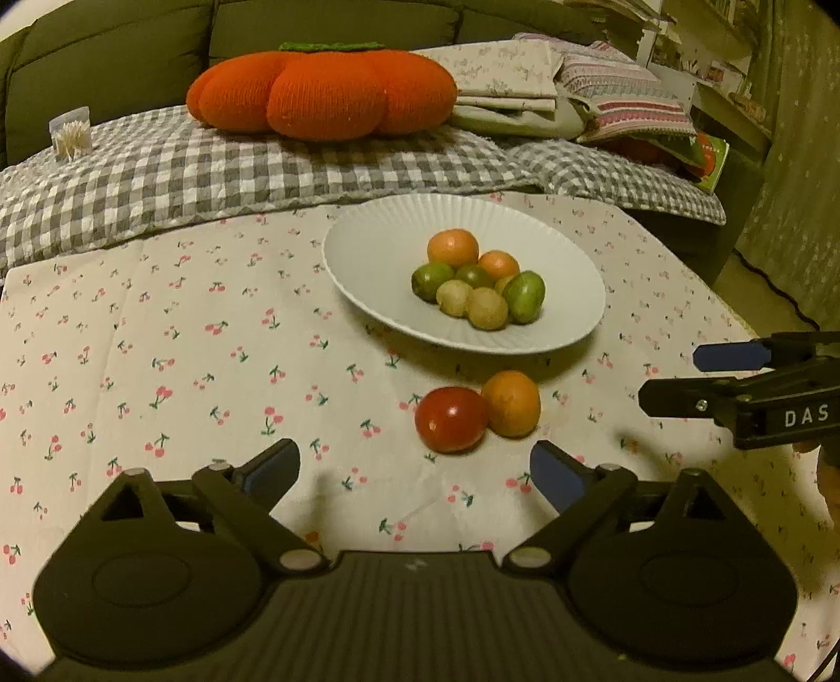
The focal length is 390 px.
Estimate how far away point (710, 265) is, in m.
0.795
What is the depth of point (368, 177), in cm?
39.0
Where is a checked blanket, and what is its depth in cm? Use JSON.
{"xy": [210, 173], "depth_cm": 33.3}
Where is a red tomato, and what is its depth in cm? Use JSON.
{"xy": [450, 419], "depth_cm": 19.0}
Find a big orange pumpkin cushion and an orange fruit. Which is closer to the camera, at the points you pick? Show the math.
Big orange pumpkin cushion: pixel (320, 89), depth ≈ 32.4 cm
Orange fruit: pixel (511, 403), depth ≈ 20.0 cm
Depths: 20.0 < 32.4
Answer: orange fruit
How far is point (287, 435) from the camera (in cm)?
19.8
